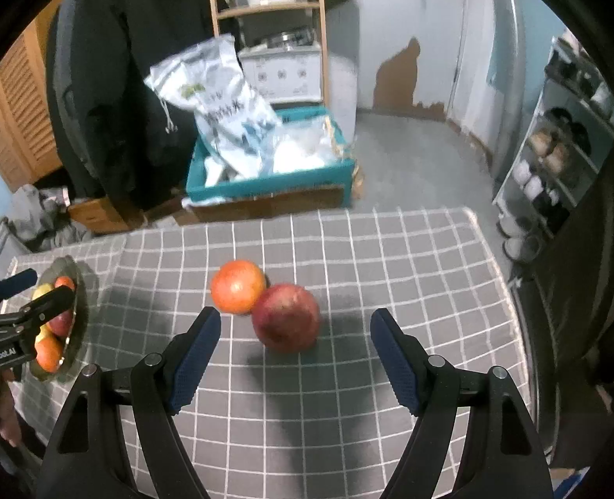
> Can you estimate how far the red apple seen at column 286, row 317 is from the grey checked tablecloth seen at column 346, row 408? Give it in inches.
approx. 4.9 inches
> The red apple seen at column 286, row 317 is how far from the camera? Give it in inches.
approx. 8.7 inches
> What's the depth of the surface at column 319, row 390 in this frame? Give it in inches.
approx. 9.2 inches
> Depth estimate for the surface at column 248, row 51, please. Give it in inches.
approx. 20.5 inches
